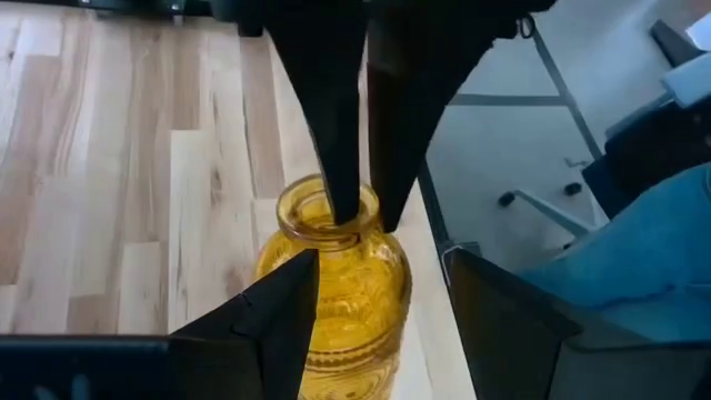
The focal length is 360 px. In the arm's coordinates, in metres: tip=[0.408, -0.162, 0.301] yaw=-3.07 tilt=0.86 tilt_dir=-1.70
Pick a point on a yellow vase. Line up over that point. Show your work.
Yellow vase: at (367, 282)
Where the gripper would land: (373, 284)
Offset right in the picture ≈ -0.002 m
Offset up in the picture ≈ 0.001 m
Picture right, in the arm's axes = (cos(yaw), sin(yaw)) = (cos(-3.07), sin(-3.07)) = (-0.997, -0.072)
Picture up, in the arm's axes = (-sin(yaw), cos(yaw)) = (0.072, -0.997)
Move = offset right * picture right + offset up * picture up = -0.002 * (-0.997, -0.072) + 0.001 * (0.072, -0.997) = (0.002, -0.001) m
New position = tip + move = (0.408, -0.162) + (0.002, -0.001) = (0.410, -0.163) m
Distance to move = sqrt(0.002^2 + (-0.001)^2) = 0.002 m
Lined up already (within 0.02 m)? 0.002 < 0.02, so yes
